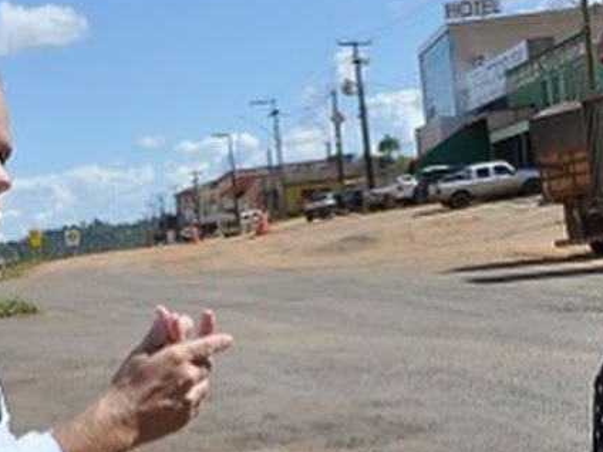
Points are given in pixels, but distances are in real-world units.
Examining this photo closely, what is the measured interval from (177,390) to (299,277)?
94.7 feet

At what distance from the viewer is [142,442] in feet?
8.34

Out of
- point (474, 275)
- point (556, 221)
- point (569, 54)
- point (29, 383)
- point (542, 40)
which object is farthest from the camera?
point (542, 40)

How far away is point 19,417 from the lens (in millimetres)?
12695

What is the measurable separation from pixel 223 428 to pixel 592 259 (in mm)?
17438

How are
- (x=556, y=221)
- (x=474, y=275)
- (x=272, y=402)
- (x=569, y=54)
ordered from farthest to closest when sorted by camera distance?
(x=569, y=54)
(x=556, y=221)
(x=474, y=275)
(x=272, y=402)

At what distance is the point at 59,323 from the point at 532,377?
13.5 meters

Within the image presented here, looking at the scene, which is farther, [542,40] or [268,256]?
[542,40]

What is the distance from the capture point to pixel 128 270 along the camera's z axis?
46453 millimetres

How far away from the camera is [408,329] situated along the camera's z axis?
55.4 feet

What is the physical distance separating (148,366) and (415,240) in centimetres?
4074

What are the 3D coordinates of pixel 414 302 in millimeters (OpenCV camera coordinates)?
(1703, 1146, 20868)

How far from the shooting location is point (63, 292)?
36.3 m

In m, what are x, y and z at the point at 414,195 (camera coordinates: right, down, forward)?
(5.15, -1.39, 63.03)

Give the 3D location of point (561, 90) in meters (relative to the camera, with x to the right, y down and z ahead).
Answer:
(11.02, -5.77, 58.51)

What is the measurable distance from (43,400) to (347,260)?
25259 mm

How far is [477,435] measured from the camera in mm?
9647

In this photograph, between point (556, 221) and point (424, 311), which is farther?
point (556, 221)

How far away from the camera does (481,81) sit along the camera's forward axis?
7799 cm

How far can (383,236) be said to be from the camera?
4625 cm

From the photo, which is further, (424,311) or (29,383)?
(424,311)

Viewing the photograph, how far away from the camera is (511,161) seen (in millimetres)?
69888

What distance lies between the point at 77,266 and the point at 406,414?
48.9m
